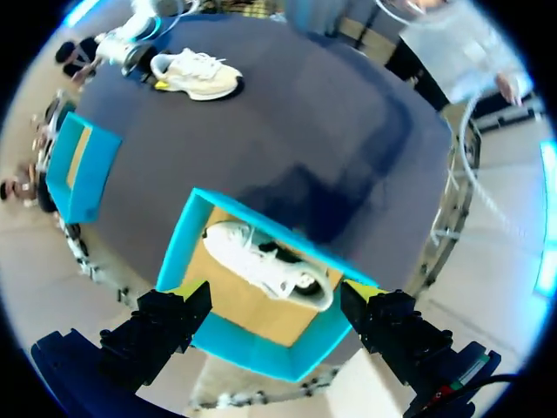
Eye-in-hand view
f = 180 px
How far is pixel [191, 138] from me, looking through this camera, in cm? 40.7 centimetres
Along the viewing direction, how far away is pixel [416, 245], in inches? 17.1 inches
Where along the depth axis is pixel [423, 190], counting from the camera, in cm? 42.9 centimetres
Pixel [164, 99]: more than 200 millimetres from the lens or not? yep
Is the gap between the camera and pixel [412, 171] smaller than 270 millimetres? nope
